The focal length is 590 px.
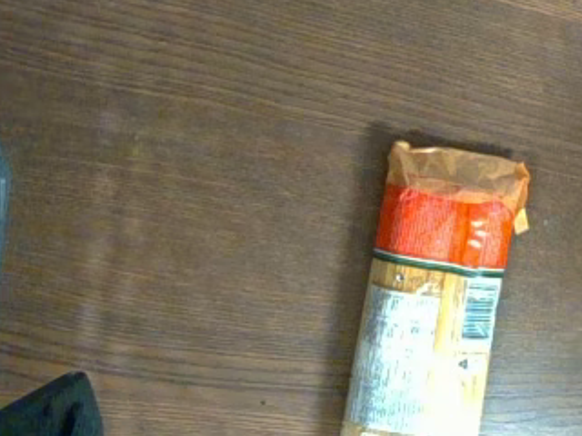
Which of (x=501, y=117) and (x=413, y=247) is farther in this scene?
(x=501, y=117)

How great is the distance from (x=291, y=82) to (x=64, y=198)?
5.70 inches

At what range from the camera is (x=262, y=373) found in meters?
0.369

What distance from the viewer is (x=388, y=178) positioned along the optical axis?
0.356 m

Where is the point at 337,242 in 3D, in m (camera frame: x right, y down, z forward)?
(0.030, 0.015, 0.368)

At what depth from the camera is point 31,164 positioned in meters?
0.355

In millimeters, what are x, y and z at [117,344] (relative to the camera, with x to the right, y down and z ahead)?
(-97, 72, 363)

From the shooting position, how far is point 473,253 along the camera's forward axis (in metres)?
0.337

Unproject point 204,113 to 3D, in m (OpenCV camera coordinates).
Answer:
(-0.049, -0.062, 0.359)

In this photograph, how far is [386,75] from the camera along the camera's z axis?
364 millimetres

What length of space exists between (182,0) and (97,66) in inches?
2.42

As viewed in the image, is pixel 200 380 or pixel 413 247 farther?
pixel 200 380

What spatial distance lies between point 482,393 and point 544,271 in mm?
92

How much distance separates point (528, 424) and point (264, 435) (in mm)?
174

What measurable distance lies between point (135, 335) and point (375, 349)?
5.47 inches

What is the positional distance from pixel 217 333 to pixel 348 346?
8.0 centimetres

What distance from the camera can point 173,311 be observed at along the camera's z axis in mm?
364

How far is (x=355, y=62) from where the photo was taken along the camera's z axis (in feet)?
1.191

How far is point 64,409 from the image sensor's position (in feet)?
0.321

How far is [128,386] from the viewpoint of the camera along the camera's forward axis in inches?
14.35
